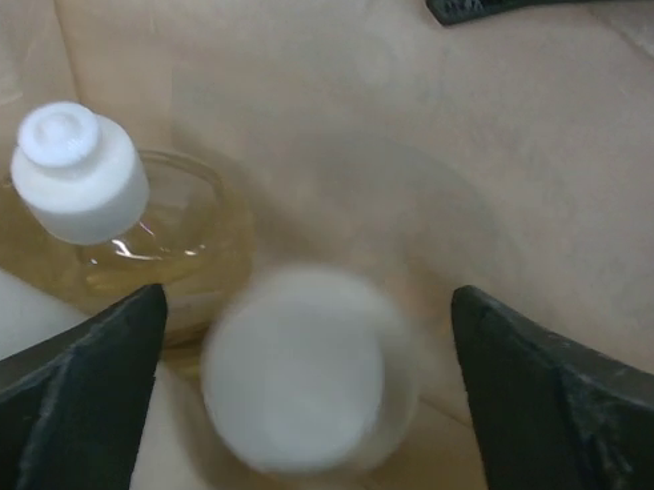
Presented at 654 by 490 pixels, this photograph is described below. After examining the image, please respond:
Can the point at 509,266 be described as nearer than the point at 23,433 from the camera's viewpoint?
No

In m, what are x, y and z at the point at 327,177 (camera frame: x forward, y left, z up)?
(0.219, 0.000, 0.028)

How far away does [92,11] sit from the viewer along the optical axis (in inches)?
6.81

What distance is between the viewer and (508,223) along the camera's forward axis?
0.658 feet

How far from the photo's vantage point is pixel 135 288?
0.504ft

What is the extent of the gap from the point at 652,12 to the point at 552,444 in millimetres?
114

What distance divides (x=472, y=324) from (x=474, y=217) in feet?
0.277

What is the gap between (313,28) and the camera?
0.548 feet

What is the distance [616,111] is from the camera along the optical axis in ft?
0.512

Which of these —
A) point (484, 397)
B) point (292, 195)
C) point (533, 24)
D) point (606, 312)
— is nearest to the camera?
point (484, 397)

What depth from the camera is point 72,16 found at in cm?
17.6

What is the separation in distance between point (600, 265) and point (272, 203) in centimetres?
13.3

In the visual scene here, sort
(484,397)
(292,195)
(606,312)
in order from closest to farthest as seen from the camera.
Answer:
(484,397) < (606,312) < (292,195)

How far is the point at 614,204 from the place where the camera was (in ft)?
0.567

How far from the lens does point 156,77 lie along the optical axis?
19.1cm

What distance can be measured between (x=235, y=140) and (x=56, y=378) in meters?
0.140

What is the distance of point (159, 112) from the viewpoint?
20.6 centimetres

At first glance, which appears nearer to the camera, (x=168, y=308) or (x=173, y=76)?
(x=168, y=308)

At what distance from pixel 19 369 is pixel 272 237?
6.69 inches

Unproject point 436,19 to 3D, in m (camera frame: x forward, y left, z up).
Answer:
(0.157, -0.033, 0.068)

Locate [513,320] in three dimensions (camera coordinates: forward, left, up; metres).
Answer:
(0.115, -0.041, -0.016)

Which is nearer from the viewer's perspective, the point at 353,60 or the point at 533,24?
the point at 533,24
